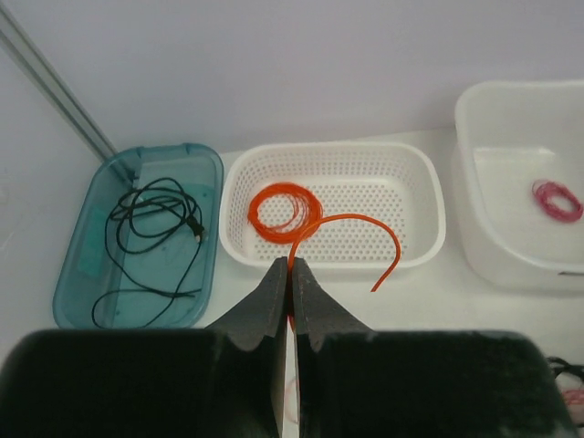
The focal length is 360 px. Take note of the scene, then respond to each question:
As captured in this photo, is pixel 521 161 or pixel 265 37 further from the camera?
pixel 521 161

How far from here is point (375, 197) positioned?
67.6 centimetres

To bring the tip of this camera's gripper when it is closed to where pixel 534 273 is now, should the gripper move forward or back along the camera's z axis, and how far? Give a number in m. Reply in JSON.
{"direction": "forward", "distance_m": 0.337}

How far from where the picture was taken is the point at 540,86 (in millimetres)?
598

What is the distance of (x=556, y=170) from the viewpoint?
0.666 meters

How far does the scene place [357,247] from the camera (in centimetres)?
62.9

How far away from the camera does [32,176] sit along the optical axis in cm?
54.1

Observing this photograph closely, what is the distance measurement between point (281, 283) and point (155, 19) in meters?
0.548

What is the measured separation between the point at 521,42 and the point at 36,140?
80.1 centimetres

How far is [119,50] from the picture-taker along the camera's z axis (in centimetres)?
55.0

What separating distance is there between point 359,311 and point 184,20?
0.515m

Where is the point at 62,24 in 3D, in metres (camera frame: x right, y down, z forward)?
(-0.334, -0.288, 0.510)

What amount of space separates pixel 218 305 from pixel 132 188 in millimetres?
310

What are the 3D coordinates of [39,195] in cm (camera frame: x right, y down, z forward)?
(-39.7, -4.5, 55.2)

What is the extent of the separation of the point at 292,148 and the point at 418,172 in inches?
8.95

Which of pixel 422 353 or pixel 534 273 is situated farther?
pixel 534 273

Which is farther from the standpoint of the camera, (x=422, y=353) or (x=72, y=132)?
(x=72, y=132)

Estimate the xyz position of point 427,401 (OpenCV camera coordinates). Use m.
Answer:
(0.011, 0.015, 0.030)

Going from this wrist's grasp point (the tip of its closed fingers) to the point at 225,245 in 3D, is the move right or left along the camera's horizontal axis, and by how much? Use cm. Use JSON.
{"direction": "left", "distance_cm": 10.5}

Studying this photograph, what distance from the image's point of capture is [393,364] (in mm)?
32

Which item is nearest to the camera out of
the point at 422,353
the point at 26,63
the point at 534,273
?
the point at 422,353

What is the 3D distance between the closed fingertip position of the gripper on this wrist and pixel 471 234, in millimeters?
467

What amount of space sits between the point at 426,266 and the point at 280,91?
0.398m

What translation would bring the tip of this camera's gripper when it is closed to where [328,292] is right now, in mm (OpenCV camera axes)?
(59, 96, 449)

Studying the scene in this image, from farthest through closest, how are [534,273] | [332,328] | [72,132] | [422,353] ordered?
[72,132]
[534,273]
[332,328]
[422,353]

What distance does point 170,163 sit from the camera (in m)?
0.714

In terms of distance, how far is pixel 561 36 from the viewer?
58.3 centimetres
